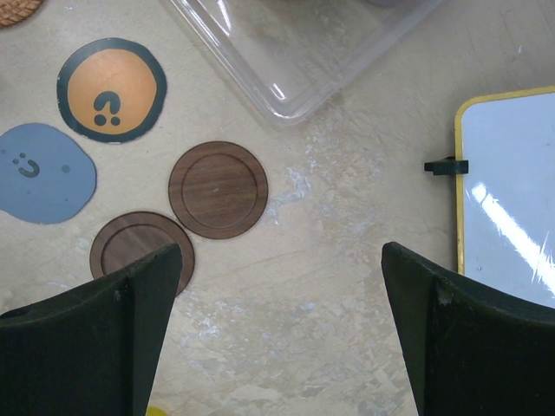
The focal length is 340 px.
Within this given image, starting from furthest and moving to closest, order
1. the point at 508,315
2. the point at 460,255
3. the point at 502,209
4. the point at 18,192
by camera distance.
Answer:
the point at 460,255 > the point at 502,209 > the point at 18,192 > the point at 508,315

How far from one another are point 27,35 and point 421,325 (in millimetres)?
348

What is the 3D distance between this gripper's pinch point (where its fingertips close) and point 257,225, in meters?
0.18

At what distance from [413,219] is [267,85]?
7.98 inches

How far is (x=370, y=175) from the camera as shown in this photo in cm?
34.5

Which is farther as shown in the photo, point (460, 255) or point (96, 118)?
point (460, 255)

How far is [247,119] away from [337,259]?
0.542 feet

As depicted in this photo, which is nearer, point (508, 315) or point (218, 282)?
point (508, 315)

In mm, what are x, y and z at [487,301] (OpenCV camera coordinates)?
(49, 21, 81)

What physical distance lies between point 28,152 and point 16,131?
19mm

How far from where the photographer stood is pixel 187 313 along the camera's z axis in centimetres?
32.7

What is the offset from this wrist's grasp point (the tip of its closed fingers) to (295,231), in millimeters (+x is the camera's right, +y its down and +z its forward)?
(13, 3, 188)

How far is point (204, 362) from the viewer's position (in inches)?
13.27

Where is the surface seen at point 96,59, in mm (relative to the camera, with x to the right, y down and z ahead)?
(-157, -129, 283)

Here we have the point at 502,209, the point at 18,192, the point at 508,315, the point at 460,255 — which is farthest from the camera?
the point at 460,255

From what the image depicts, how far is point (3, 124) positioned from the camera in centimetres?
27.7

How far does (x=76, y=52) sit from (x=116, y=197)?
0.405ft

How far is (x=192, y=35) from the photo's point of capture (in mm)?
295

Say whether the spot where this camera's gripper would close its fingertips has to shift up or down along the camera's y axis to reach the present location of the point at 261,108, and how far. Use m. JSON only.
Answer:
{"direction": "up", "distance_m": 0.112}

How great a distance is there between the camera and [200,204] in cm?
31.1

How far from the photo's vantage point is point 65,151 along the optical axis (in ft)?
0.94

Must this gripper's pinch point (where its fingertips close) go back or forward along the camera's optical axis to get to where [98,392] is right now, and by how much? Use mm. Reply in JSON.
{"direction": "back", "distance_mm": 66}

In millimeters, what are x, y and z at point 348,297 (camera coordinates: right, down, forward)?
(68, 90, 358)

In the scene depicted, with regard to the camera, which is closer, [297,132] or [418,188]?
[297,132]

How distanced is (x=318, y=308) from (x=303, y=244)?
0.07 metres

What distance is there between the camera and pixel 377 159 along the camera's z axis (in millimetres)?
344

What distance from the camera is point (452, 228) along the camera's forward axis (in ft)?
1.22
